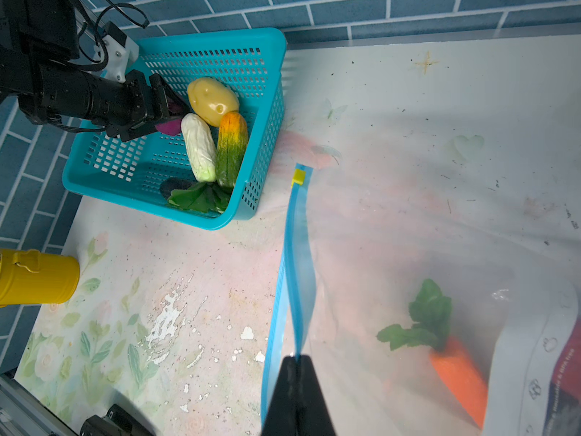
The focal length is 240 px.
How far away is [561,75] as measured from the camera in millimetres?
306

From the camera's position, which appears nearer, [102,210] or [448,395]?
[448,395]

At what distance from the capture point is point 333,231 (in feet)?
1.147

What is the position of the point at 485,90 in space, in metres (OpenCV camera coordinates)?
(0.260, -0.159, 0.331)

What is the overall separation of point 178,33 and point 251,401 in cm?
67.0

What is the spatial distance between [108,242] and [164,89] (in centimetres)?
30.2

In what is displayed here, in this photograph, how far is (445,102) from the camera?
13.54 inches

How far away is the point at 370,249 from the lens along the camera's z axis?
32.7 centimetres

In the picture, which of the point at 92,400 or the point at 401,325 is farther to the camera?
the point at 92,400

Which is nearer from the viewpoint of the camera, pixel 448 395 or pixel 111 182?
pixel 448 395

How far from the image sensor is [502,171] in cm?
30.0

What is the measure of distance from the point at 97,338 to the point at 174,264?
0.201 meters

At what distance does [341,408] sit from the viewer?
0.291 m

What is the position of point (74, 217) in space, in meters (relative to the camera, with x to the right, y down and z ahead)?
(-0.516, -0.001, 0.594)

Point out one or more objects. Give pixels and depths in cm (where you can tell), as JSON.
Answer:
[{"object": "zipper", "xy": [295, 264]}, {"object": "bag", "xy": [392, 246], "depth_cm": 31.9}, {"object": "slider", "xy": [298, 177]}]

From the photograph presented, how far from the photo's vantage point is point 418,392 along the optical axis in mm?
270

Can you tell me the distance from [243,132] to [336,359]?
337 millimetres

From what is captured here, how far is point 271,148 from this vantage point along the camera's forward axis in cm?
39.2
